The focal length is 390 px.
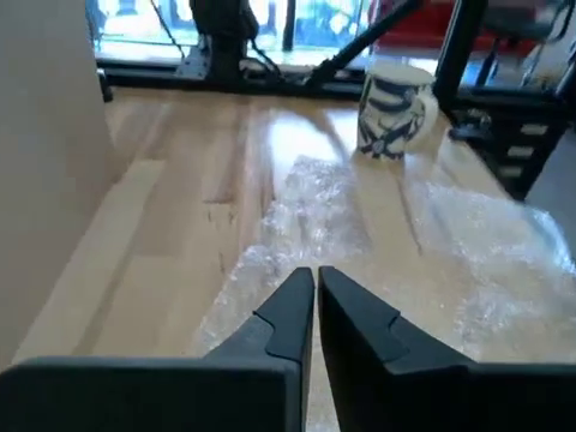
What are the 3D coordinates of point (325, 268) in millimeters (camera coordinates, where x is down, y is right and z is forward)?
(14, 10, 105)

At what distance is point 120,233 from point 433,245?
301 millimetres

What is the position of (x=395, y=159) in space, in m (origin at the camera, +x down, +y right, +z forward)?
(-0.073, 0.138, 0.505)

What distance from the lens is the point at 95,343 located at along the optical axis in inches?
10.63

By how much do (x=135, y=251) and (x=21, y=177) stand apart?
115 mm

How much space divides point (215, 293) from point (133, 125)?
0.32 meters

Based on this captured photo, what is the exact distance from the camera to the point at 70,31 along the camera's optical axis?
0.994 feet

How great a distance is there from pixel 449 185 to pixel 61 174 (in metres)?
0.41

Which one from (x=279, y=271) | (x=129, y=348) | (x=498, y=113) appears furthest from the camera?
(x=498, y=113)

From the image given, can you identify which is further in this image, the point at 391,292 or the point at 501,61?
the point at 501,61

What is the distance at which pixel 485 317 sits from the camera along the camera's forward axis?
0.32 meters

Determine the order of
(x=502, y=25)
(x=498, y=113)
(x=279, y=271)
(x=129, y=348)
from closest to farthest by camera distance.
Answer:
(x=129, y=348) < (x=279, y=271) < (x=498, y=113) < (x=502, y=25)

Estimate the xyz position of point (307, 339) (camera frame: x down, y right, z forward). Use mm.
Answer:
(21, 3, 65)

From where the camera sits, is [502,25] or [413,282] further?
[502,25]

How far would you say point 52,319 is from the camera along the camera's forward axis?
0.925 feet

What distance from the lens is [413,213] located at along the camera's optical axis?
422mm

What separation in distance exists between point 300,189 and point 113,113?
311 millimetres

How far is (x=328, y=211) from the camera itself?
412 mm

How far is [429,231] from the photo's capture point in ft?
1.31

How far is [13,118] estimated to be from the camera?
240 millimetres

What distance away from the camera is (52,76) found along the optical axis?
11.07 inches

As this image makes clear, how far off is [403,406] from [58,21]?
34.3 centimetres

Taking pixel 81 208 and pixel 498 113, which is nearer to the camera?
pixel 81 208
